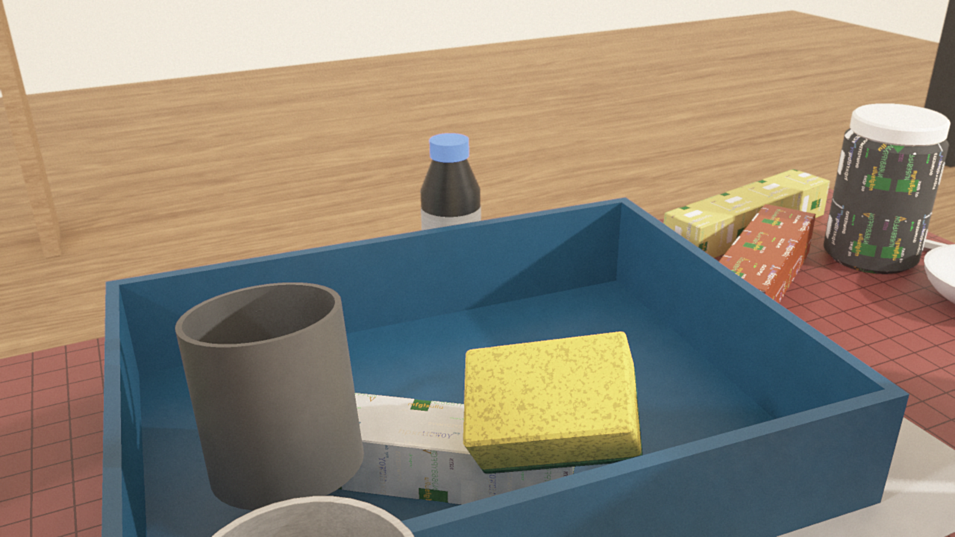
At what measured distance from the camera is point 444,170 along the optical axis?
64.9cm

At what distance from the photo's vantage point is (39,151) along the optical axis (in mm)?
2702

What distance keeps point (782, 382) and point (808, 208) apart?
0.35 m

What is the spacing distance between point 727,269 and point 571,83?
399.1 cm

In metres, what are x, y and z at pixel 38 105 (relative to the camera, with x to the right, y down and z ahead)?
(-2.142, -0.795, 4.164)

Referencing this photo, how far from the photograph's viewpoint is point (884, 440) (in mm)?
462

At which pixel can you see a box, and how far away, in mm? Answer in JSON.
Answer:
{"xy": [741, 207], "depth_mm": 779}

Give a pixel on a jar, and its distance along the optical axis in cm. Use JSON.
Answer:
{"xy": [885, 187], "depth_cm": 70.1}

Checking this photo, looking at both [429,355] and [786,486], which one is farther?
[429,355]

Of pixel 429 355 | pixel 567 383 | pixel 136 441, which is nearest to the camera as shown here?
pixel 567 383

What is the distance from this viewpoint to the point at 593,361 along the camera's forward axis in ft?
1.45

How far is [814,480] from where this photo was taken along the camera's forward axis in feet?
1.49

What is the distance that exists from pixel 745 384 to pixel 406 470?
243 mm

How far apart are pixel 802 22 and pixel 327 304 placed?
6091mm

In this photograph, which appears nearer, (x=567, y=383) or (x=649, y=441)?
(x=567, y=383)

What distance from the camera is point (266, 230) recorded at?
280.6 cm

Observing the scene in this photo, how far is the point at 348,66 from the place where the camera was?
4.83 m

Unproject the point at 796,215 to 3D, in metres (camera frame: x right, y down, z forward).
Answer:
(0.281, -0.047, 0.753)

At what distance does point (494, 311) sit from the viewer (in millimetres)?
681
